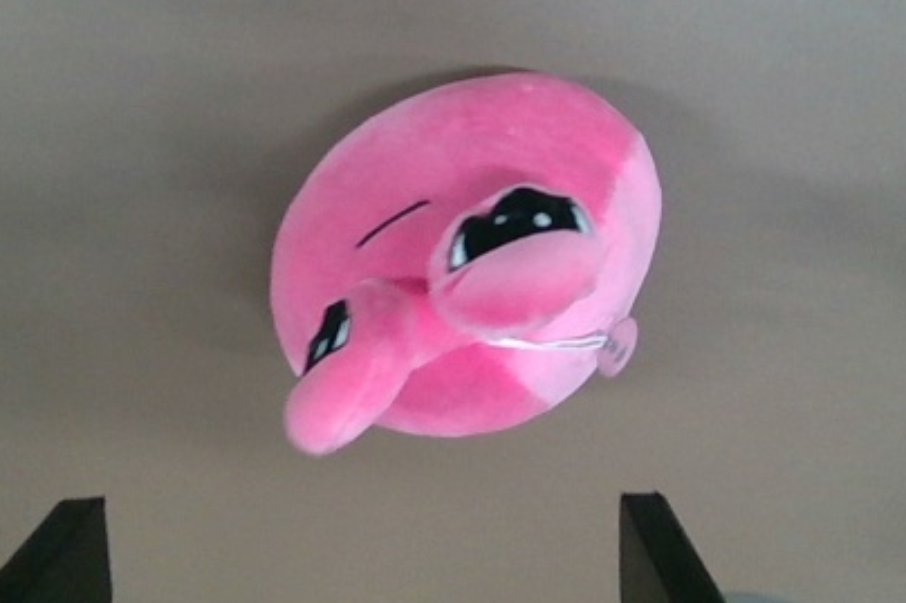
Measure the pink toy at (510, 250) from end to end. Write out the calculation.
Physical size ≈ 17.4 cm
Edge pixels: (272, 282), (654, 232)
Size in the image = sqrt((654 - 272)^2 + (282 - 232)^2) = 385 px
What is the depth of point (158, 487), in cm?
54.4
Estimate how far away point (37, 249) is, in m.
0.503
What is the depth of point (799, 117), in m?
0.432
